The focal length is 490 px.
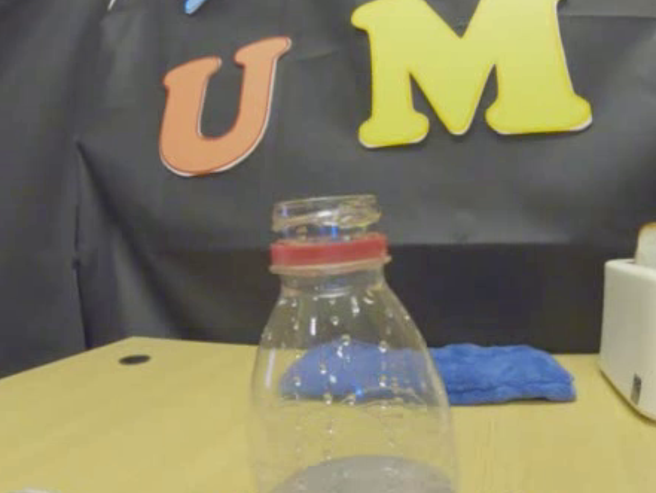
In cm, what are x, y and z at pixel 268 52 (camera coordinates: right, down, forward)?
(-11.2, -40.6, 83.5)

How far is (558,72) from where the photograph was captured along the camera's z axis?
619 millimetres

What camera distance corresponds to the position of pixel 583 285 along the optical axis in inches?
24.31

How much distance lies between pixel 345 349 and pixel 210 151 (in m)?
0.808

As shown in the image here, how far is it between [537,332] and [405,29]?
23.00 inches

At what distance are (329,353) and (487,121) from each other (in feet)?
2.119

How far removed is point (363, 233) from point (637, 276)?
1.436 feet

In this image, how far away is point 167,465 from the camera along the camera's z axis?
0.370m

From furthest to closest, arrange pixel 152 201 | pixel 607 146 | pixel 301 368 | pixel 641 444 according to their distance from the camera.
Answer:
pixel 152 201, pixel 607 146, pixel 641 444, pixel 301 368

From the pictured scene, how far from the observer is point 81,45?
945 mm

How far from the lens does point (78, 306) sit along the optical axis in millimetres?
947

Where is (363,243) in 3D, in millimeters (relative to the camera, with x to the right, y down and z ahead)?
(10, -1, 133)

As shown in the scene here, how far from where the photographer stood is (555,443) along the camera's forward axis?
36.4 centimetres

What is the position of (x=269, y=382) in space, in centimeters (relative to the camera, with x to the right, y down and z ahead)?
(-1.6, 4.1, 12.9)

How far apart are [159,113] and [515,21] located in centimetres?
67.3

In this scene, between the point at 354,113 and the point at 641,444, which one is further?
the point at 354,113

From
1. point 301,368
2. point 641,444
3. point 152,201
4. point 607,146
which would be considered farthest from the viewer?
point 152,201

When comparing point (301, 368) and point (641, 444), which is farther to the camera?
point (641, 444)

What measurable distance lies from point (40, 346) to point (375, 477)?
3.319 feet

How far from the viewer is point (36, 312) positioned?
35.37 inches

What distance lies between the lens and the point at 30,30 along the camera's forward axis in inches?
37.61

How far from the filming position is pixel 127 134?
3.049 ft
